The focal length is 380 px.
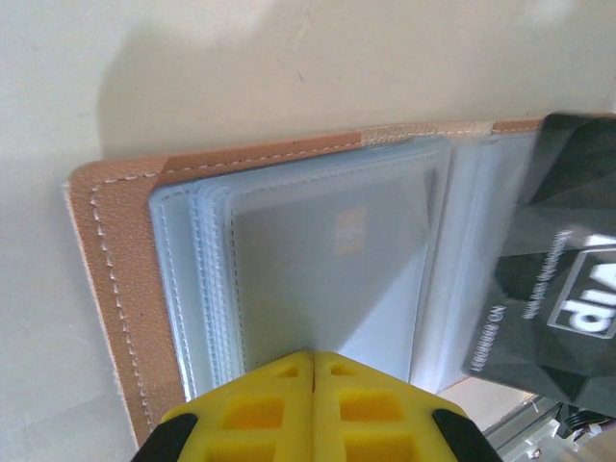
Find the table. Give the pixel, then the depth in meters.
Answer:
[288, 77], 0.074 meters

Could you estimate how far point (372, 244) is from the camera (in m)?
0.087

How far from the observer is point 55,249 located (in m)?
0.065

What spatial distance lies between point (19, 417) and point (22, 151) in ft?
0.173

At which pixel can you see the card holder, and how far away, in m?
(115, 250), 0.065 m

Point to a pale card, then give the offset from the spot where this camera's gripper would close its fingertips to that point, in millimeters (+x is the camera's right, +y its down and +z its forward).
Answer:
[351, 231], offset (8, -35, -12)

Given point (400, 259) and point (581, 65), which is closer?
point (400, 259)

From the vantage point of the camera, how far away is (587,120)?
0.104m

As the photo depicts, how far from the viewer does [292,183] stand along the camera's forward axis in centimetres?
7.0

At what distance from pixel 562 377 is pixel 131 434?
0.128m

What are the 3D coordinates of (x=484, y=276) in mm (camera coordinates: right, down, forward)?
(57, 15, 122)

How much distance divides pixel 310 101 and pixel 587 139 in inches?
3.23

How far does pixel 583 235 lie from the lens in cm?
10.6

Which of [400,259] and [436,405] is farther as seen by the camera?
[400,259]

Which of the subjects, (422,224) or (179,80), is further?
(422,224)

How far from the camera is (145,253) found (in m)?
0.067

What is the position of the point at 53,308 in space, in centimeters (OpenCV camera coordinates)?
(-4.7, 1.4, 6.8)

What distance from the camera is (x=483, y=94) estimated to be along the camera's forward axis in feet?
0.343

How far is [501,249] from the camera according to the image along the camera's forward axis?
119mm

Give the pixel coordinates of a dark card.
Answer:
[563,279]

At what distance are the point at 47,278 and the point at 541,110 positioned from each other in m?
0.142
